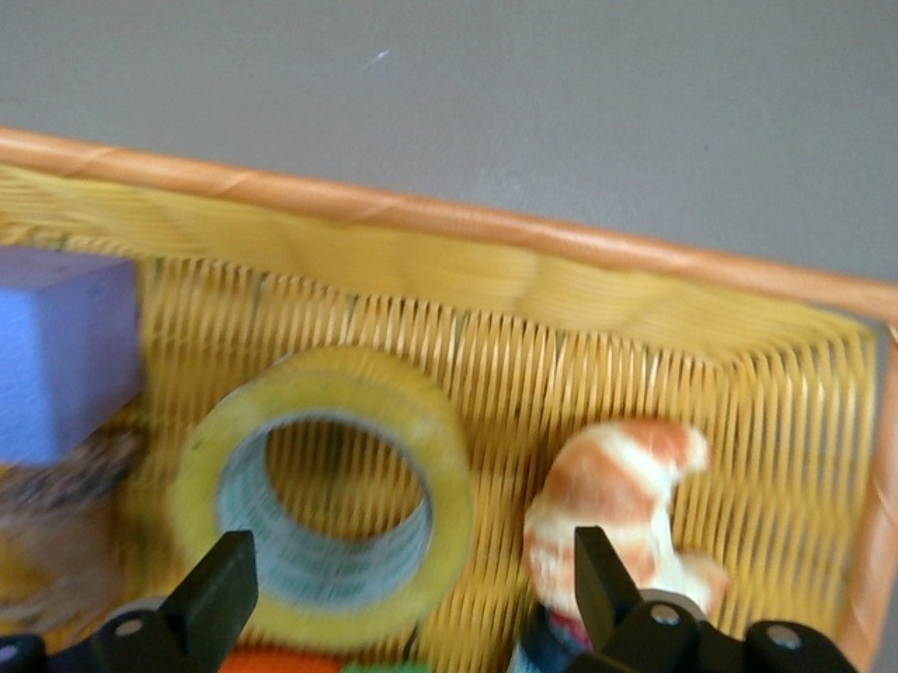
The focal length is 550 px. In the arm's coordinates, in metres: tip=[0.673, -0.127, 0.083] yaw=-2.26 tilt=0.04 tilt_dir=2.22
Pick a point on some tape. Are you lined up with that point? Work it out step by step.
Tape: at (446, 463)
Going straight down, the gripper lands at: (422, 488)
Offset right in the picture ≈ 0.009 m
Offset up in the picture ≈ 0.009 m
Picture right, in the arm's axes = (cos(yaw), sin(yaw)) = (cos(-2.26), sin(-2.26)) = (-0.636, -0.772)
Picture up, in the arm's axes = (-sin(yaw), cos(yaw)) = (0.772, -0.636)
Move = offset right × picture right + offset up × picture up = 0.009 × (-0.636, -0.772) + 0.009 × (0.772, -0.636) = (0.001, -0.013) m
Target = tip + move = (0.673, -0.127) + (0.001, -0.013) = (0.674, -0.140) m
Length of the move = √(0.001² + (-0.013)²) = 0.013 m
Lined up (within 0.02 m)? 0.013 < 0.02, so yes
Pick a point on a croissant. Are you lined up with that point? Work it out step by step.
Croissant: at (618, 484)
Going straight down, the gripper lands at: (422, 488)
Offset right in the picture ≈ 0.074 m
Offset up in the picture ≈ -0.003 m
Picture right, in the arm's axes = (cos(yaw), sin(yaw)) = (cos(-2.26), sin(-2.26)) = (-0.636, -0.772)
Picture up, in the arm's axes = (-sin(yaw), cos(yaw)) = (0.772, -0.636)
Move = offset right × picture right + offset up × picture up = 0.074 × (-0.636, -0.772) + (-0.003) × (0.772, -0.636) = (-0.049, -0.055) m
Target = tip + move = (0.673, -0.127) + (-0.049, -0.055) = (0.624, -0.182) m
Length of the move = √((-0.049)² + (-0.055)²) = 0.074 m
Lined up (within 0.02 m)? 0.074 ≥ 0.02, so no
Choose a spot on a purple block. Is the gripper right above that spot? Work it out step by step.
Purple block: at (56, 351)
Going straight down, the gripper lands at: (422, 488)
Offset right in the picture ≈ -0.120 m
Offset up in the picture ≈ 0.054 m
Picture right, in the arm's axes = (cos(yaw), sin(yaw)) = (cos(-2.26), sin(-2.26)) = (-0.636, -0.772)
Picture up, in the arm's axes = (-sin(yaw), cos(yaw)) = (0.772, -0.636)
Move = offset right × picture right + offset up × picture up = -0.120 × (-0.636, -0.772) + 0.054 × (0.772, -0.636) = (0.118, 0.058) m
Target = tip + move = (0.673, -0.127) + (0.118, 0.058) = (0.791, -0.069) m
Length of the move = √(0.118² + 0.058²) = 0.131 m
Lined up (within 0.02 m)? 0.131 ≥ 0.02, so no
